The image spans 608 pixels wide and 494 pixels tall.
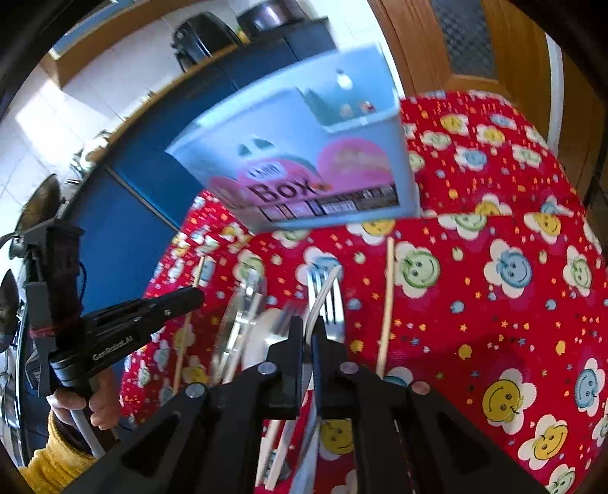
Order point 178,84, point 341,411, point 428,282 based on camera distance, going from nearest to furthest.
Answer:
point 341,411
point 428,282
point 178,84

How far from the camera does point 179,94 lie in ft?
1.515

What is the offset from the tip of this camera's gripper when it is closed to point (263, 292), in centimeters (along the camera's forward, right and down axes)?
(7.6, -3.8, -1.2)

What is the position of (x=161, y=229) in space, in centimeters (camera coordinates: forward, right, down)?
(57.2, -41.0, -9.9)

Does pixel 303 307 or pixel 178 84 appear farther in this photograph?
pixel 178 84

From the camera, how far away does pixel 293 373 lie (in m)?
0.076

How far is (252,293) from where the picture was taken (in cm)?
20.8

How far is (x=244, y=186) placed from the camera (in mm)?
183

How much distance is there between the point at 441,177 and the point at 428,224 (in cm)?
7.9

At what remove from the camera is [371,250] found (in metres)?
0.173

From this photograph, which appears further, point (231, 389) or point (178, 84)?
point (178, 84)

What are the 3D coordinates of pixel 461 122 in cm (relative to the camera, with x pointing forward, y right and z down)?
(20.4, 19.8, -17.9)

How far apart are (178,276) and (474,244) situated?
335 mm

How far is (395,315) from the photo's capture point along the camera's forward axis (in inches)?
5.73

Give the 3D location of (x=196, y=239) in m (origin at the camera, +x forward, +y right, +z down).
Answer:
(0.332, -0.168, -0.038)

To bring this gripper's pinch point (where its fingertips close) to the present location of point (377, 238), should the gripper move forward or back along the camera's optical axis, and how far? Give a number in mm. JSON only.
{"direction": "forward", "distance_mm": 45}

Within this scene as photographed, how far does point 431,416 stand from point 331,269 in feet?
0.427

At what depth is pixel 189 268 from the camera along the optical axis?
27.8 centimetres

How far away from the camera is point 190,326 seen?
234 millimetres

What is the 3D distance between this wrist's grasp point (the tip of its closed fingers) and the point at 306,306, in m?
0.054

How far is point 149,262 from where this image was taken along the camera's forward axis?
1.849 feet

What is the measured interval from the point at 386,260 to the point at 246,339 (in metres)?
0.131

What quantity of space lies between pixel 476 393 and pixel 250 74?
94.9cm

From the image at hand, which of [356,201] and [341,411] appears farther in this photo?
[356,201]

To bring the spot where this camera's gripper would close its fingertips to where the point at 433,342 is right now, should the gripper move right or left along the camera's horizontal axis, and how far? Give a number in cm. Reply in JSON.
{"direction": "right", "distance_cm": 8.0}

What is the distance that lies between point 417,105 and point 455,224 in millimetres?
231

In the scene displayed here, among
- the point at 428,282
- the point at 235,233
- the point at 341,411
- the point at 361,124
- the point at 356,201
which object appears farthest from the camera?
the point at 235,233
